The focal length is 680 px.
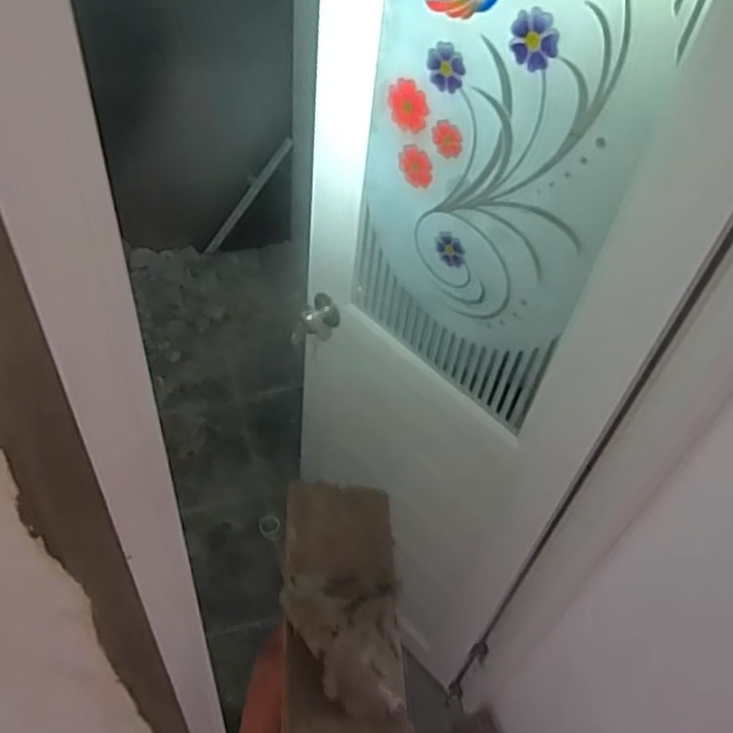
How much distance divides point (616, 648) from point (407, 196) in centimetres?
80.3

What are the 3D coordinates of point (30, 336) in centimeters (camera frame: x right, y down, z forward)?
(-20.7, -1.8, 41.6)

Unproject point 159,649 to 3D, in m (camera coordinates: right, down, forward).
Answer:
(-0.244, 0.332, 0.789)

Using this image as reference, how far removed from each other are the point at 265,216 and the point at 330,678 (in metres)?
2.416

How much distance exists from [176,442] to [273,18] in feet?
4.774

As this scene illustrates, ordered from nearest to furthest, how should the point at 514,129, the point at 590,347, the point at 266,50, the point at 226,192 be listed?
the point at 514,129
the point at 590,347
the point at 266,50
the point at 226,192

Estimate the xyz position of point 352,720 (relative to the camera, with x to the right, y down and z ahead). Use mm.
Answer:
(-9, 220, 421)

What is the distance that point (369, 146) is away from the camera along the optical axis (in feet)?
3.383

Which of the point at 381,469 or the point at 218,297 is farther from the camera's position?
the point at 218,297

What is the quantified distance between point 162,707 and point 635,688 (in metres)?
0.738

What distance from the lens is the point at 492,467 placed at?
122.7cm

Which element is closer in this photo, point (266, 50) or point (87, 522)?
point (87, 522)

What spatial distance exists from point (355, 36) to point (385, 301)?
1.337 feet

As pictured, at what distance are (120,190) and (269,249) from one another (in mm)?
596

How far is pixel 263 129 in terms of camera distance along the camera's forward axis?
2520 millimetres

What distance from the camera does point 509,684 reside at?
4.871ft

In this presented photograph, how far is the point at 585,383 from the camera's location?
95.2 centimetres

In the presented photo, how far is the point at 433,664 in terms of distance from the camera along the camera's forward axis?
1730 mm

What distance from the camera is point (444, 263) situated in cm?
101.6

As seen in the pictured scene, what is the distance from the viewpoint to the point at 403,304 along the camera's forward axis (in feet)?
3.734

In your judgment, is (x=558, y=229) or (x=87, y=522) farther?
(x=558, y=229)

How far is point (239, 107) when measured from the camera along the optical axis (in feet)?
8.162

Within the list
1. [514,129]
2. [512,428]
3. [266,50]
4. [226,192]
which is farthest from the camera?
[226,192]
